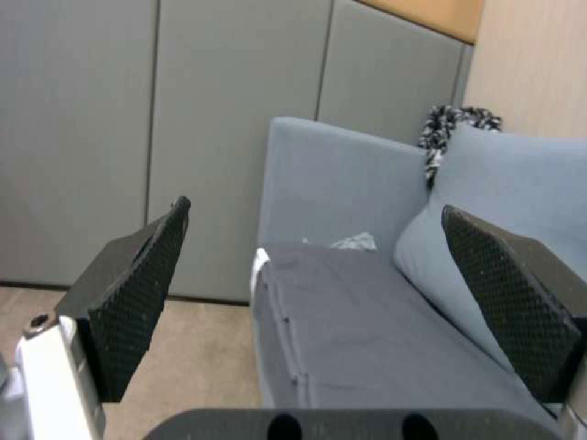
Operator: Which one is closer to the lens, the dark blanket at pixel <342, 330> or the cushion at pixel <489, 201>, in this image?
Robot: The dark blanket
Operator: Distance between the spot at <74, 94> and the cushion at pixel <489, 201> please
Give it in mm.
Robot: About 1159 mm
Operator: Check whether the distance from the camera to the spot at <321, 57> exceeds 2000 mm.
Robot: No
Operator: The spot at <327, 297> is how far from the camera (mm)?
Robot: About 599 mm
